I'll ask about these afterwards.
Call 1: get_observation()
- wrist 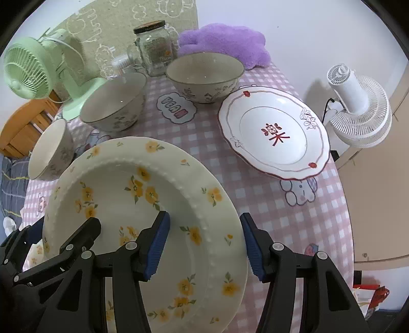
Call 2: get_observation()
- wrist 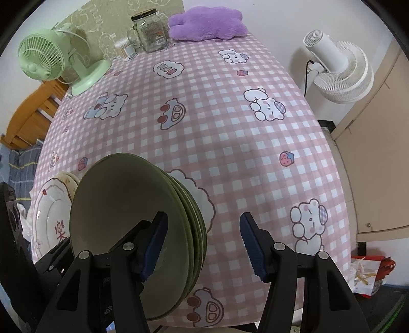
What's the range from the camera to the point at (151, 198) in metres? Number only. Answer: 0.137
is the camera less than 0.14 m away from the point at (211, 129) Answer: nope
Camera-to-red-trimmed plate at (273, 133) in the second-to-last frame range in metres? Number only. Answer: 0.222
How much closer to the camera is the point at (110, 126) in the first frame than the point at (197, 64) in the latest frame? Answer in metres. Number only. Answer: 0.094
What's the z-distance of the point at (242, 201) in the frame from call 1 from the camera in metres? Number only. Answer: 0.189
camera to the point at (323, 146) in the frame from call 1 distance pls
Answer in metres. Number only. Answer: 0.182
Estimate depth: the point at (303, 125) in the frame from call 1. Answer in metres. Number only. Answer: 0.218
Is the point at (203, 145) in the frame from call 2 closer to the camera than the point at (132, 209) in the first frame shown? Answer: nope
